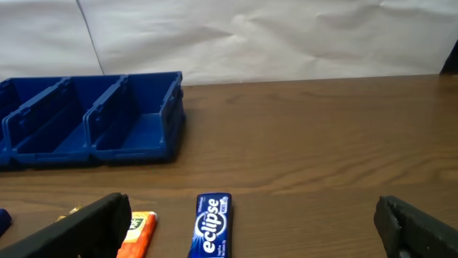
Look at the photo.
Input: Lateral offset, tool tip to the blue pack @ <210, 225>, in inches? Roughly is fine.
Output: It comes to 2 inches to the left.
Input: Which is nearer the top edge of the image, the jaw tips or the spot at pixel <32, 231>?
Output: The jaw tips are closer to the top edge than the spot at pixel <32, 231>.
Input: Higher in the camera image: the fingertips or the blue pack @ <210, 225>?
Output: The fingertips are higher in the camera image.
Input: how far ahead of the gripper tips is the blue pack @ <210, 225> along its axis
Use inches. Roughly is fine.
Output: I'd say 4 inches.
